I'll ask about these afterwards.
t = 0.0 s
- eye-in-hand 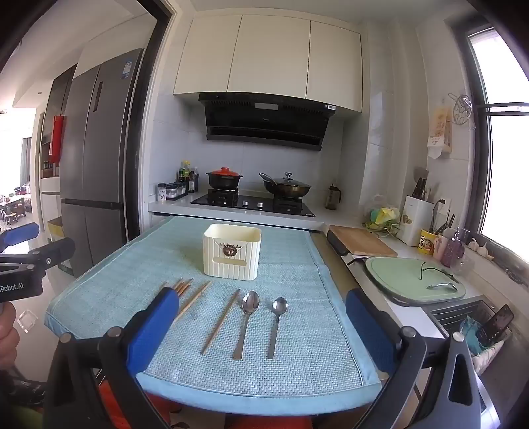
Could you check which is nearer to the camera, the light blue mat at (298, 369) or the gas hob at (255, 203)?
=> the light blue mat
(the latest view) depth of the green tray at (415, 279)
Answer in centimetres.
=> about 49.2 centimeters
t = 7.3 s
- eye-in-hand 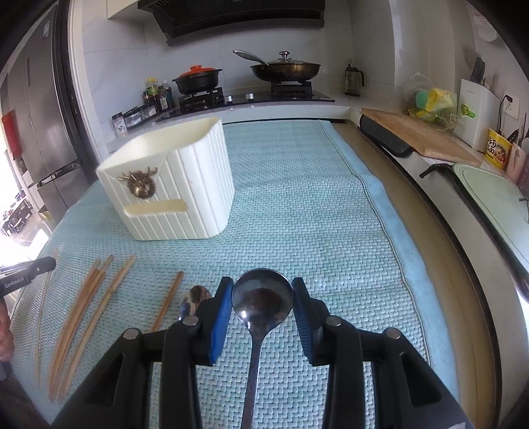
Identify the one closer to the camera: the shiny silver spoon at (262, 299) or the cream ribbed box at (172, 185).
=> the shiny silver spoon
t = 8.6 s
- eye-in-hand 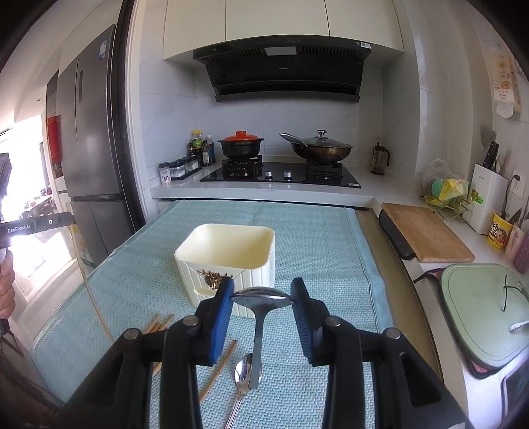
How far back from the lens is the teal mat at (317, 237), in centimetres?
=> about 58.6 centimeters
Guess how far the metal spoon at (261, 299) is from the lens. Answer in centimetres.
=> about 10.5 centimeters
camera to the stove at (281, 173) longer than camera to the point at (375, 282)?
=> yes
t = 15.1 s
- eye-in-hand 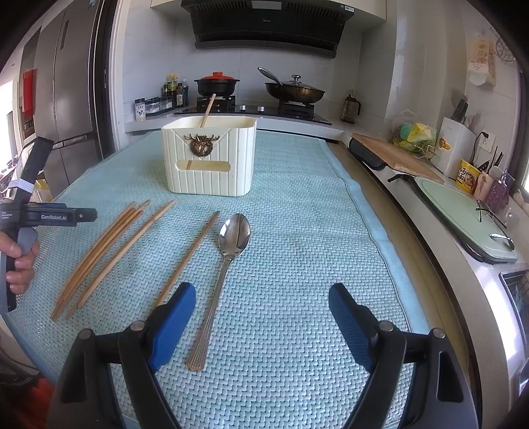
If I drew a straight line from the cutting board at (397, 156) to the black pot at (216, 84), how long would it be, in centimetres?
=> about 90.0 centimeters
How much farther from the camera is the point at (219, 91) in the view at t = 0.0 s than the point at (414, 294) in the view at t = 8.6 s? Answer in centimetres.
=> 70.1 centimeters
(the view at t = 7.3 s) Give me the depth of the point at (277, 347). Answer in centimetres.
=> about 15.5 centimeters
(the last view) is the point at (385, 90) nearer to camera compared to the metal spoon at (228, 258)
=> no
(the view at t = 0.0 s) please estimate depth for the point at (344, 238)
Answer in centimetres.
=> about 80.3 centimeters
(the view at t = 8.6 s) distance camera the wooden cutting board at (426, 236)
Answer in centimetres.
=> about 40.9 centimeters
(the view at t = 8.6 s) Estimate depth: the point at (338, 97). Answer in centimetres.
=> about 94.7 centimeters
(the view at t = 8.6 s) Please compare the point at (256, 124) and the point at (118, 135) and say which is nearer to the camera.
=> the point at (118, 135)
